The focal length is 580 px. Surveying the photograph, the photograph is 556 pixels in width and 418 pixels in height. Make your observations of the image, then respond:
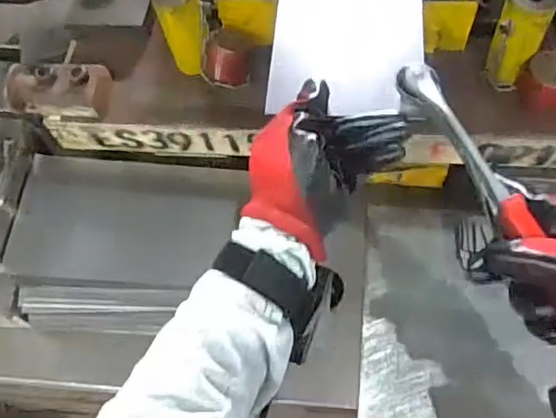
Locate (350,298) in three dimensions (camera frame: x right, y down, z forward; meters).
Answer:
(0.073, 0.088, 0.587)

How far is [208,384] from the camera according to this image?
0.339 metres

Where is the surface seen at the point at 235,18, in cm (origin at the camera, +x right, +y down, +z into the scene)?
(-4.0, -18.1, 53.8)

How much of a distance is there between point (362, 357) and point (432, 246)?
131mm

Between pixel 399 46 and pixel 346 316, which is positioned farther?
pixel 346 316

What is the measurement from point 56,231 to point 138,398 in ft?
0.962

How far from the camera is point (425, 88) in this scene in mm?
400

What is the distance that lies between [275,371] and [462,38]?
350 millimetres

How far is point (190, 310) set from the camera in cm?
36.9

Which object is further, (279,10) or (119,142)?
(119,142)

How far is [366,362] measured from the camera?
1.835ft

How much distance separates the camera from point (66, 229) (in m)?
0.585

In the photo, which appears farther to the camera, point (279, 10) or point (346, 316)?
point (346, 316)

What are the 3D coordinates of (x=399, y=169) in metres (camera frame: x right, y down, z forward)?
(0.126, -0.042, 0.590)

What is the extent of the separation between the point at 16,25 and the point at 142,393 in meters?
0.671

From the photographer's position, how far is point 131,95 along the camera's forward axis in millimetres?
555

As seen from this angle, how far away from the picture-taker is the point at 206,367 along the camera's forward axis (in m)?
0.340

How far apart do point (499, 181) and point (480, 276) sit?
6.2cm

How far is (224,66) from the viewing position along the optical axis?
0.545m

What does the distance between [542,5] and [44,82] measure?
0.437 m

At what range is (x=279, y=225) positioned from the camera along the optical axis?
368mm
